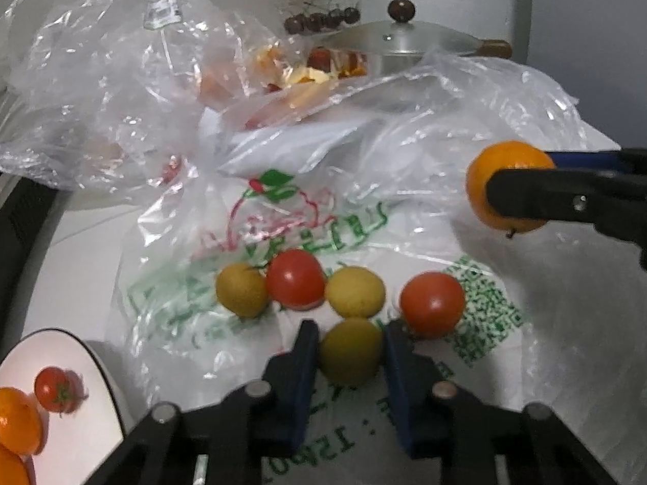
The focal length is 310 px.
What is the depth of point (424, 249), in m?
0.167
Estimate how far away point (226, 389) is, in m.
0.122
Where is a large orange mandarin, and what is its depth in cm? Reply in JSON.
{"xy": [510, 154], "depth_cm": 11.3}
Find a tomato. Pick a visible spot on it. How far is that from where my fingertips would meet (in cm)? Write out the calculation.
Where the fingertips would meet: at (347, 334), depth ≈ 13.1 cm
Tomato: at (294, 276), depth ≈ 13.7 cm
Forward = object depth − fingertip depth = 13.7 − 13.1 = 0.6 cm
Right of the fingertips ≈ -2.3 cm
Down from the fingertips ≈ -2.4 cm
Straight-line distance = √(forward² + right² + down²) = √(0.6² + (-2.3)² + (-2.4)²) = 3.4 cm
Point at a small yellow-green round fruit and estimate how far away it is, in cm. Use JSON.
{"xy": [351, 346], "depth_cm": 11.2}
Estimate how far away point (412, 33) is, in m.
0.245
